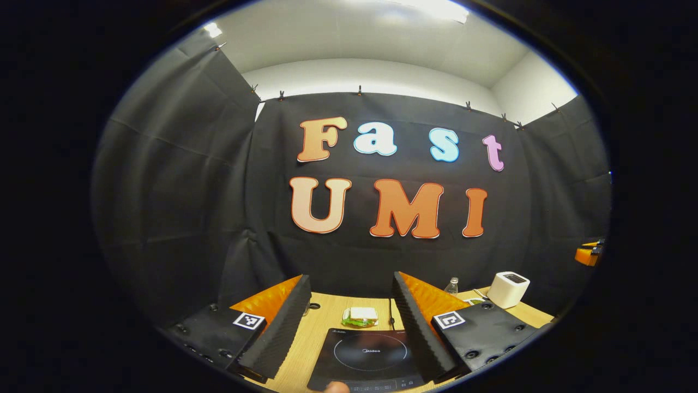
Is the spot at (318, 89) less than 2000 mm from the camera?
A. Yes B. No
A.
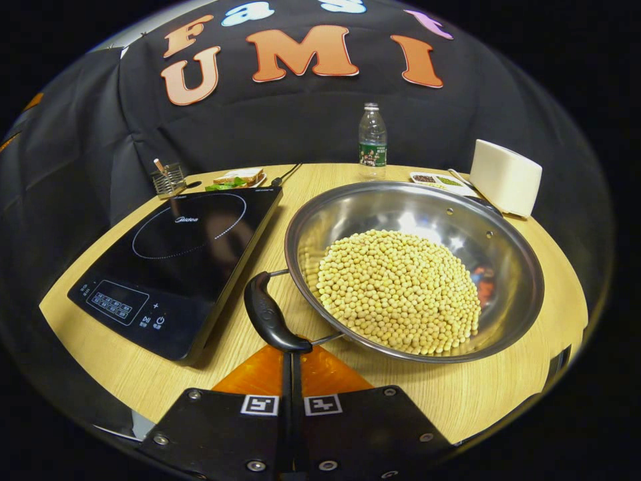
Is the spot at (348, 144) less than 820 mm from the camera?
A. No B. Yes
B.
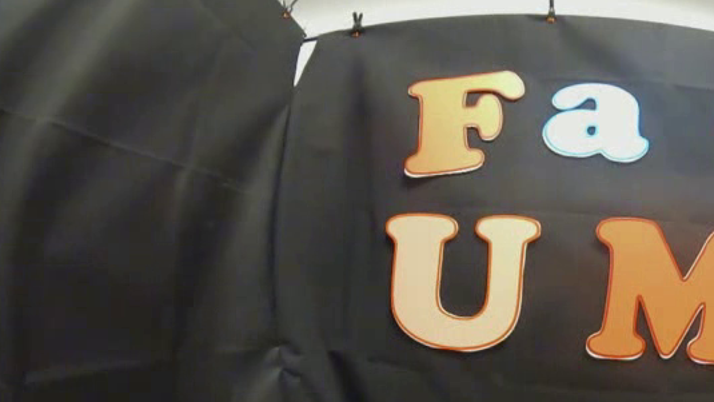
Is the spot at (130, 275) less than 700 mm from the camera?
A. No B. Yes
B.
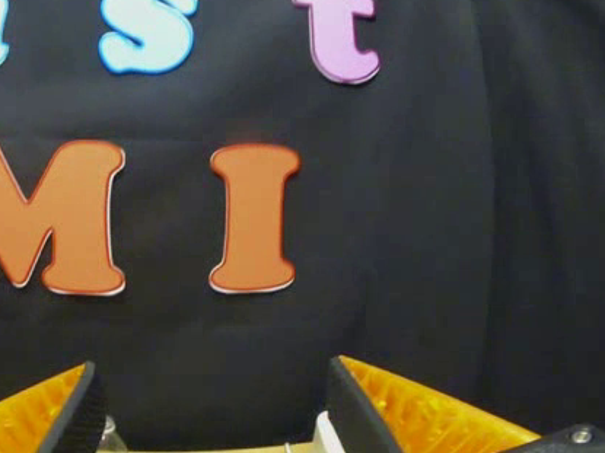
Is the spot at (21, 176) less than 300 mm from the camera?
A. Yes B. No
B.
